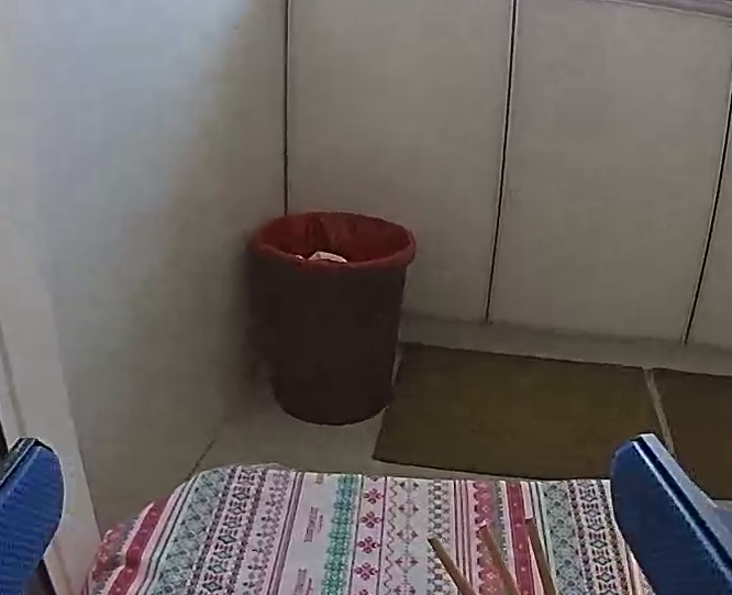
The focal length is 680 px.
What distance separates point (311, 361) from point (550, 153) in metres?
0.54

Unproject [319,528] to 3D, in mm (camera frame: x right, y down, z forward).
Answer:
(-38, 196, 551)

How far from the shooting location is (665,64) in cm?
102.0

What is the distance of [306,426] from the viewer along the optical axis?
1.11m

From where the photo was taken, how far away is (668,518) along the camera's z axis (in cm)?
9.0

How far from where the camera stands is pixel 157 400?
841 millimetres

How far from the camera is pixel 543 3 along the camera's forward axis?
1.02 meters

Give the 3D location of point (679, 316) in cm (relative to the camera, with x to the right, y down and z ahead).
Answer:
(60.2, 4.2, 120.6)

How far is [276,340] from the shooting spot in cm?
109.2

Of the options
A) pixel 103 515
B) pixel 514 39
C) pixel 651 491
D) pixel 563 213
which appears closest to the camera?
pixel 651 491

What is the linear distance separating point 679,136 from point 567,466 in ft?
1.93

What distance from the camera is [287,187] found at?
4.123 ft

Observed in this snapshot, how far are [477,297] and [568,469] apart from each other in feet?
1.27

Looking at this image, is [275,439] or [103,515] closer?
[103,515]

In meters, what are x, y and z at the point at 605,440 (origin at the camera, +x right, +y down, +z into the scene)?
(0.406, 0.245, 1.088)

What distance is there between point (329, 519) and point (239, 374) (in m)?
0.60

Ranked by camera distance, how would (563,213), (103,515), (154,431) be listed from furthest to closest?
(563,213)
(154,431)
(103,515)

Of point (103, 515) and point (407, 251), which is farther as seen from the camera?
point (407, 251)

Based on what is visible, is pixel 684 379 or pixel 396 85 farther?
pixel 684 379

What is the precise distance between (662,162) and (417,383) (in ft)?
1.95

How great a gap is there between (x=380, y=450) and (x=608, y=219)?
565mm

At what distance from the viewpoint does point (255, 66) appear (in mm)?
1022

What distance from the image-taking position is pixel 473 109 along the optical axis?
112.6cm
